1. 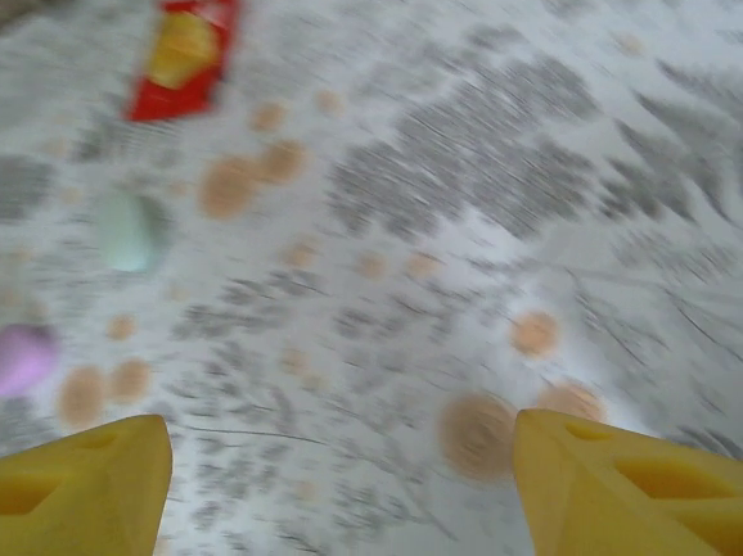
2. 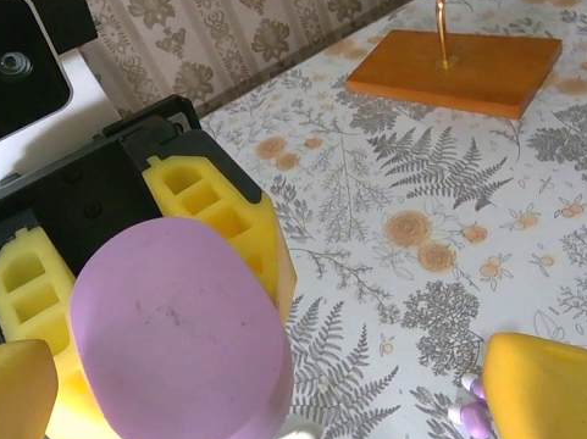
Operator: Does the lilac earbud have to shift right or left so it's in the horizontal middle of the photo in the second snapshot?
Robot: left
